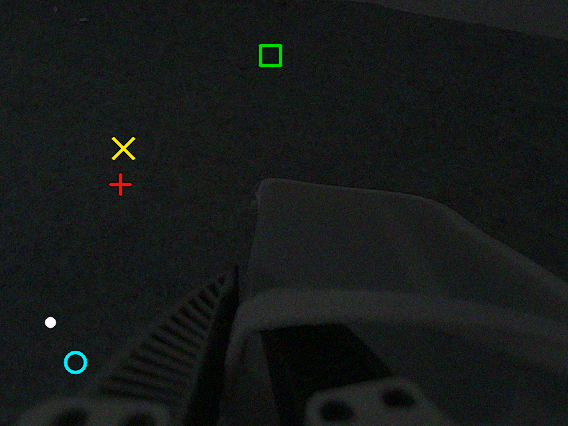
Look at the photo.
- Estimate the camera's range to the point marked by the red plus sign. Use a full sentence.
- From where the picture was taken, the point marked by the red plus sign is about 31.2 cm away.
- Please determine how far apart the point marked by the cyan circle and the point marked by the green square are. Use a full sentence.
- The distance from the point marked by the cyan circle to the point marked by the green square is 30.2 cm.
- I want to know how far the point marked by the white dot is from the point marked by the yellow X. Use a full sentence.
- The real-world distance between the point marked by the white dot and the point marked by the yellow X is approximately 14.4 cm.
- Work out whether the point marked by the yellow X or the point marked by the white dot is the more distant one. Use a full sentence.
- When the point marked by the yellow X and the point marked by the white dot are compared by camera distance, the farther is the point marked by the yellow X.
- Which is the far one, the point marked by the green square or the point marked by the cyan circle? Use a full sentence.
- Ranking the point marked by the green square and the point marked by the cyan circle by depth, the farther comes out as the point marked by the green square.
